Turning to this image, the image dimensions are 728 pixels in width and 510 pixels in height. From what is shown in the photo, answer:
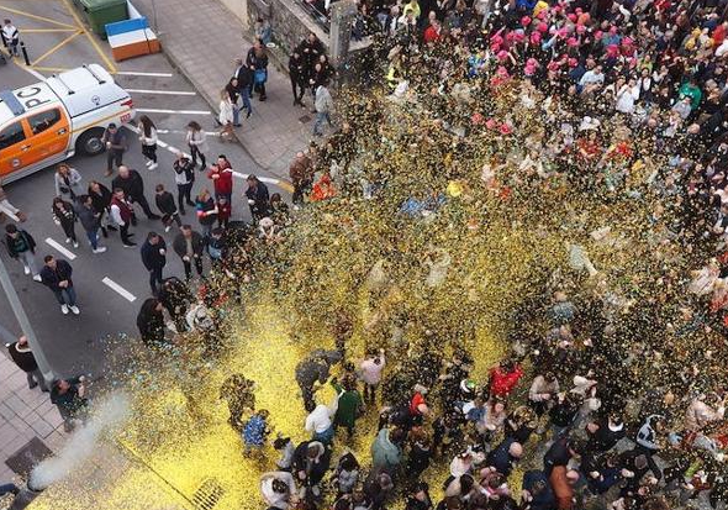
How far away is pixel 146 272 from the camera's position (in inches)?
538

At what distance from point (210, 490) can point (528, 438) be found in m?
4.97

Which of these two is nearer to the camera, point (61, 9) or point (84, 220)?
point (84, 220)

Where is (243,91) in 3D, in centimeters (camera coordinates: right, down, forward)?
(-313, -423, 1691)

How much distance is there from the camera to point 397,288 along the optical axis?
12669 millimetres

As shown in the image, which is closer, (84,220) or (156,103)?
(84,220)

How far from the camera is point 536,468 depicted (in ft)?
36.2

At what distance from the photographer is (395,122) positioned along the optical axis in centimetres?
1615

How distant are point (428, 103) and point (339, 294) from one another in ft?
20.3

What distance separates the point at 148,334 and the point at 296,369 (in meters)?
2.63

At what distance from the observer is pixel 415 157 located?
15.2m

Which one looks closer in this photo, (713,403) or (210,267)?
(713,403)

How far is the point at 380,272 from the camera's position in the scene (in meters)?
12.6

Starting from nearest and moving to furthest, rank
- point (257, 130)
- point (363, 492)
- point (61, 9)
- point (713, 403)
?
1. point (363, 492)
2. point (713, 403)
3. point (257, 130)
4. point (61, 9)

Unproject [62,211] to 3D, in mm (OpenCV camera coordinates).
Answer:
(-5921, -859, 12779)

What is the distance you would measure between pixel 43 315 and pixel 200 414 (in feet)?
12.9

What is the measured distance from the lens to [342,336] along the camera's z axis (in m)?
11.9

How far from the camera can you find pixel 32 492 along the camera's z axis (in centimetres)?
1025

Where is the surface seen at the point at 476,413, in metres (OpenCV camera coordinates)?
(1.64, 2.30, 10.37)

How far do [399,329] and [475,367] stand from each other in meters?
1.47

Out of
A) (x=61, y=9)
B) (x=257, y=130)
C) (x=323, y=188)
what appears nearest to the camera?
(x=323, y=188)

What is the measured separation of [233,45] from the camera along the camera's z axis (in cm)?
2021

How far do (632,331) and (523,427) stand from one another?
3.43 m
